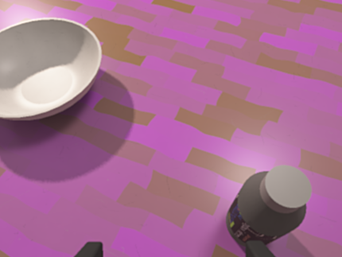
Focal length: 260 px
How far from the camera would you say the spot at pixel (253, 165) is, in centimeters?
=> 29.2 cm
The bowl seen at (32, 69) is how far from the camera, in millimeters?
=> 379 mm
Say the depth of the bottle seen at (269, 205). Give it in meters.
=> 0.174 m
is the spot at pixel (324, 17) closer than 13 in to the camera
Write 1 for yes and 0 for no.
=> 0
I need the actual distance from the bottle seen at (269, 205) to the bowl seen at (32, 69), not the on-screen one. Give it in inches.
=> 14.2 in
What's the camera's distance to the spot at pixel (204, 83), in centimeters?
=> 36.2 cm
